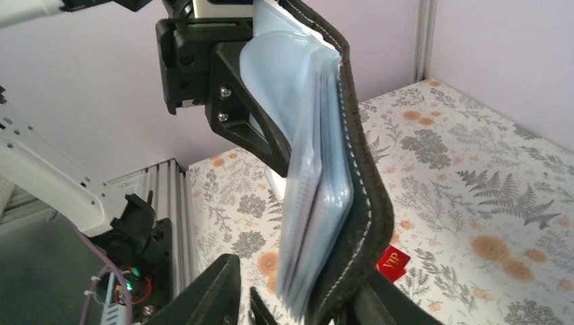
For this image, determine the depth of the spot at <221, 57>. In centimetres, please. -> 15.9 cm
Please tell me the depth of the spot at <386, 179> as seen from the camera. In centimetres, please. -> 56.9 cm
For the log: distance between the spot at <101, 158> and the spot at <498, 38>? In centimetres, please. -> 92.6 cm
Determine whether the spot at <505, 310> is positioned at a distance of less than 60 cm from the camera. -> yes
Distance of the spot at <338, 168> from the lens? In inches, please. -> 2.8 in
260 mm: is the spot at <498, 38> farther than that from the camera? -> yes
